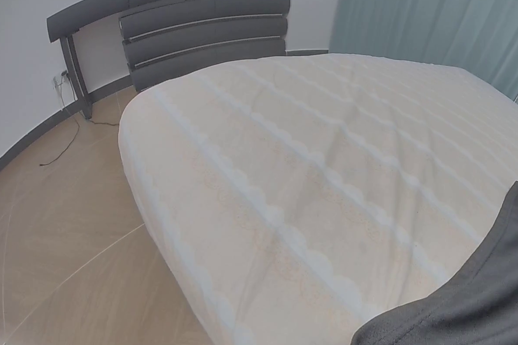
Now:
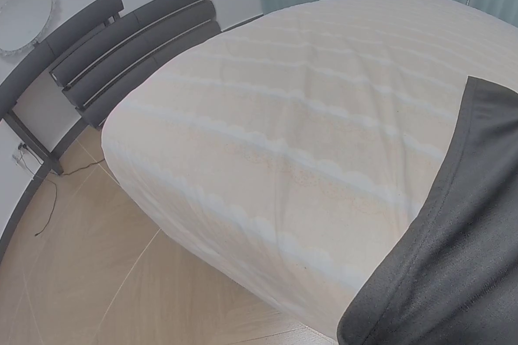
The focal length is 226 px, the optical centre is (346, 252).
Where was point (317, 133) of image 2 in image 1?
[321, 214]
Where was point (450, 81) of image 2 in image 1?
[480, 187]
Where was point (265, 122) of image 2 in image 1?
[271, 180]
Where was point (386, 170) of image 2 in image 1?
[381, 286]
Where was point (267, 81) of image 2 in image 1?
[295, 129]
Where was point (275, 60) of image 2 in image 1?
[313, 107]
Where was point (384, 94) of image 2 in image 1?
[409, 186]
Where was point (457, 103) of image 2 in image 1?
[481, 217]
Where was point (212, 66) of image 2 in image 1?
[250, 90]
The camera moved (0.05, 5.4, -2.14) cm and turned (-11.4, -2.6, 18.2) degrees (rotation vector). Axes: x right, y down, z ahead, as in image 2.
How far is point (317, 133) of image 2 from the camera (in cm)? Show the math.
Match in image 1: (321, 214)
Lens distortion: too large to triangulate
Estimated depth ≈ 20.5 cm
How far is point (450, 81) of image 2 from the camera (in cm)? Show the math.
Match in image 1: (480, 187)
Lens distortion: too large to triangulate
Estimated depth ≈ 26.1 cm
